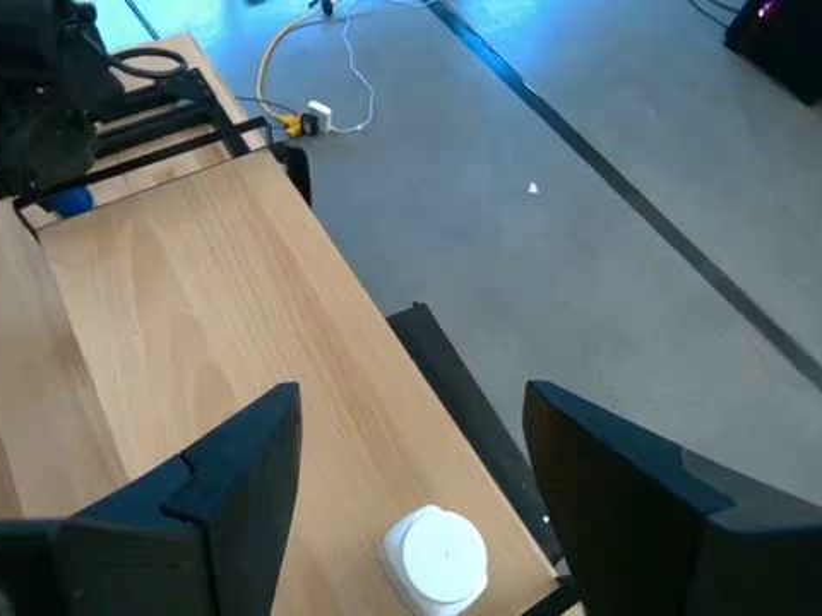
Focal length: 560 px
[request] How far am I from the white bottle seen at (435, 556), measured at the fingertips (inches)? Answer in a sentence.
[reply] The distance separating the white bottle seen at (435, 556) from the fingertips is 6.6 in.
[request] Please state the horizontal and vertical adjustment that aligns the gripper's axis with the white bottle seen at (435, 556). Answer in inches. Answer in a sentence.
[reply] The alignment correction needed for the white bottle seen at (435, 556) in the gripper's own frame is 0.8 in to the right and 5.4 in down.
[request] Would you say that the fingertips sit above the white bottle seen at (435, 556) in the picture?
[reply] Yes.
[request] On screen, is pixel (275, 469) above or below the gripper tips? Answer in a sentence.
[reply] In the picture, pixel (275, 469) is below the gripper tips.
